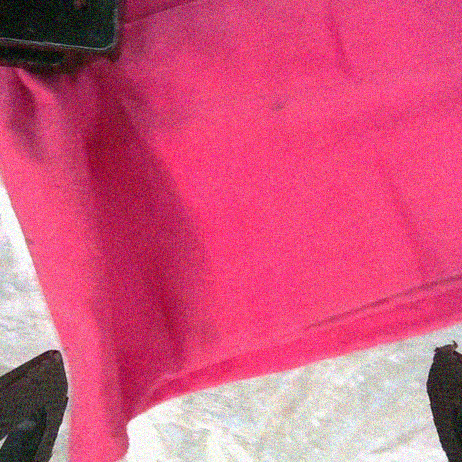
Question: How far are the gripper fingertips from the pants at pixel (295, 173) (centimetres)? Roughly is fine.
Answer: 17

